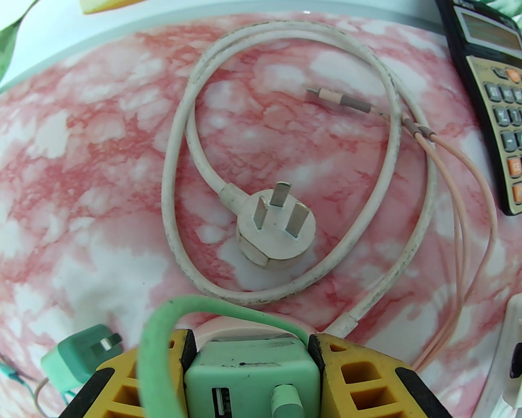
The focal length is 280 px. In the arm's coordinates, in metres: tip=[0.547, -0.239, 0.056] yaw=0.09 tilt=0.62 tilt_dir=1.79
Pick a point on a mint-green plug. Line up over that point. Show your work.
Mint-green plug: at (249, 368)
Spot straight below the gripper: (247, 309)
Error right in the image ~ 0.005 m
Error up in the image ~ 0.002 m
Image right, in the arm's axes = (cos(yaw), sin(yaw)) = (cos(0.09), sin(0.09)) = (0.996, 0.090)
Image up, in the arm's axes = (-sin(yaw), cos(yaw)) = (-0.090, 0.996)
Move = error right * image right + error up * image up = 0.005 * (0.996, 0.090) + 0.002 * (-0.090, 0.996) = (0.005, 0.002) m
Goal = tip + move = (0.547, -0.239) + (0.005, 0.002) = (0.552, -0.237) m
Length of the move = sqrt(0.005**2 + 0.002**2) = 0.005 m
Lined up already (within 0.02 m)? 0.005 < 0.02, so yes
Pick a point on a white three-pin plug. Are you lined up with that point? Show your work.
White three-pin plug: at (277, 229)
Spot straight below the gripper: (247, 309)
Error right in the image ~ 0.015 m
Error up in the image ~ 0.041 m
Image right, in the arm's axes = (cos(yaw), sin(yaw)) = (cos(0.09), sin(0.09)) = (0.996, 0.090)
Image up, in the arm's axes = (-sin(yaw), cos(yaw)) = (-0.090, 0.996)
Move = error right * image right + error up * image up = 0.015 * (0.996, 0.090) + 0.041 * (-0.090, 0.996) = (0.011, 0.042) m
Goal = tip + move = (0.547, -0.239) + (0.011, 0.042) = (0.558, -0.197) m
Length of the move = sqrt(0.011**2 + 0.042**2) = 0.043 m
Lined up (within 0.02 m)? 0.043 >= 0.02, so no
